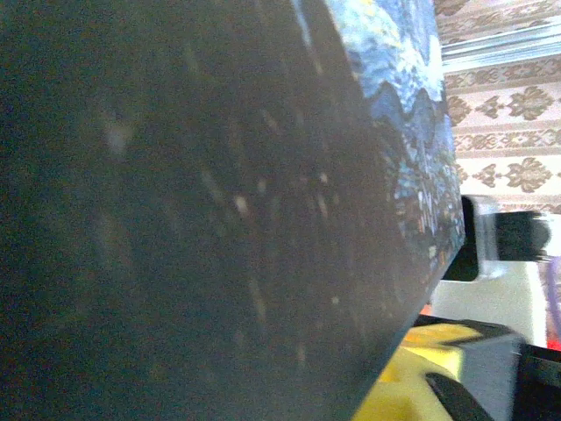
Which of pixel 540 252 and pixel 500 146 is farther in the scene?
pixel 500 146

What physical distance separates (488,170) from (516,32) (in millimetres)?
268

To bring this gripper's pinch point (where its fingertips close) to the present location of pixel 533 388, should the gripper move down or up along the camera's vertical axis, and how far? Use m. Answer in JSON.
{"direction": "down", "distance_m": 0.038}

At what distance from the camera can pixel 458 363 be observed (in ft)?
0.342

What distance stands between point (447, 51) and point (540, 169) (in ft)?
0.997

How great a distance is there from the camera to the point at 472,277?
16.8cm

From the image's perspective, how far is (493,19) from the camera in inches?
24.69

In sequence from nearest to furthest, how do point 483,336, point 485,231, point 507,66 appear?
point 483,336
point 485,231
point 507,66

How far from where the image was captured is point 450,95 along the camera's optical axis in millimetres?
731

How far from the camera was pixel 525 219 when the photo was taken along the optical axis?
0.164 meters

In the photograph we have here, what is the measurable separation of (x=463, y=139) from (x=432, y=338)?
2.301 feet

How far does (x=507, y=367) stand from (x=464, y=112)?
2.340 ft

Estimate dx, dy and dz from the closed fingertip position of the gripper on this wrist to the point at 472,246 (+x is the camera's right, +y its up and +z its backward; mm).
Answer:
(90, 17, -70)

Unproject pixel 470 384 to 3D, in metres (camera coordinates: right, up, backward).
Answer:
(0.058, -0.054, -0.106)

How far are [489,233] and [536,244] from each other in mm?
24

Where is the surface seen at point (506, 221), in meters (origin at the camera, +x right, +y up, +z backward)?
(0.107, -0.005, -0.162)

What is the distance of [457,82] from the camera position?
727mm

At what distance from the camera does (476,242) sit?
162 mm

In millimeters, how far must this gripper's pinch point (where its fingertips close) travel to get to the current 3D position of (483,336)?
70

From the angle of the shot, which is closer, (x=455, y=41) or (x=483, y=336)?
(x=483, y=336)

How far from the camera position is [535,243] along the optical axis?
0.162 meters

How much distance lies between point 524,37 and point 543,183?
0.931 feet

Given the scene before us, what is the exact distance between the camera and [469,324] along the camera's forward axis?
131 mm

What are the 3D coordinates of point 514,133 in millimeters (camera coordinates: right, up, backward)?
(448, 150, -657)

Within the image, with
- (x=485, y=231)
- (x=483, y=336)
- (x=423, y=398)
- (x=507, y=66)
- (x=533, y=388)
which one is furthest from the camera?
(x=507, y=66)

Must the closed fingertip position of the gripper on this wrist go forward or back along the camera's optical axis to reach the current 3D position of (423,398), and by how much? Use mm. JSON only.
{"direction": "back", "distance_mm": 38}

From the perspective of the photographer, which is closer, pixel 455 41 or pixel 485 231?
pixel 485 231
